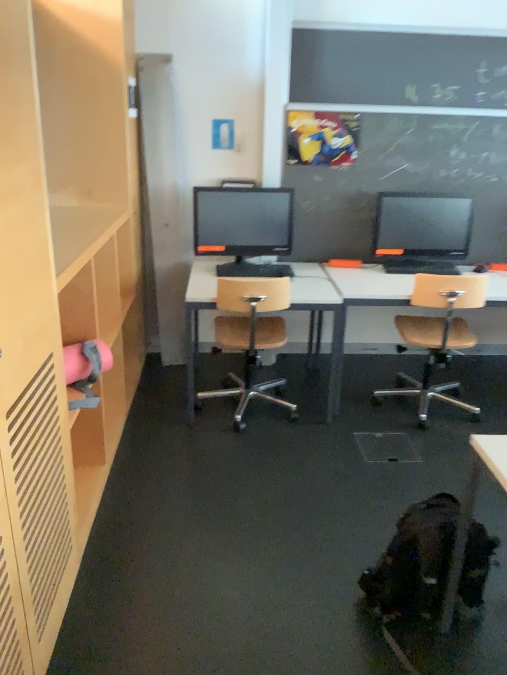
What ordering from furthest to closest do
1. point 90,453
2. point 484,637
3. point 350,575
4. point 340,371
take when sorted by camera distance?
point 340,371
point 90,453
point 350,575
point 484,637

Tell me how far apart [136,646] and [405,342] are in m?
2.15

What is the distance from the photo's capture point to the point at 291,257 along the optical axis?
368 cm

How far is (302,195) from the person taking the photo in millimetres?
3585

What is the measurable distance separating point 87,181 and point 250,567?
2220mm

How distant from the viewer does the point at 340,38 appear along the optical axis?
3.40 metres

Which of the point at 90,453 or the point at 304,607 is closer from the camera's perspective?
the point at 304,607

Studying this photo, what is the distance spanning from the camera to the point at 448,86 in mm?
3502

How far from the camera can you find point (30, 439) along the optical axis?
1581mm

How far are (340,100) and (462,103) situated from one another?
75 cm

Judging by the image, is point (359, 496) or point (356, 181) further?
point (356, 181)

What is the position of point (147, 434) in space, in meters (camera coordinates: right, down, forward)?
(-0.56, 0.51, 3.07)

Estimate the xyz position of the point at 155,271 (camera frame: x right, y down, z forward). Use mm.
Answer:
(-659, -445, 3901)

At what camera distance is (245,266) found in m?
3.06

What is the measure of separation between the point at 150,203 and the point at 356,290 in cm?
150

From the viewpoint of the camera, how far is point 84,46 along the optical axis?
299cm

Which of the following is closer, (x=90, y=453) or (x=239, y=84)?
(x=90, y=453)

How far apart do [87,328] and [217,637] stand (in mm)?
1417

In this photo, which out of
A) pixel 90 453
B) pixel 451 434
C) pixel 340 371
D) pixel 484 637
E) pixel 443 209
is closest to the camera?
pixel 484 637

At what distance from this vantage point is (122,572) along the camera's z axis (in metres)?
2.12

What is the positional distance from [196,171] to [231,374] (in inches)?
52.5

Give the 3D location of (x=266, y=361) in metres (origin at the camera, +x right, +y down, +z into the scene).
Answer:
(0.09, 0.16, 3.99)

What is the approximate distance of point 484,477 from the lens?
1.93 metres
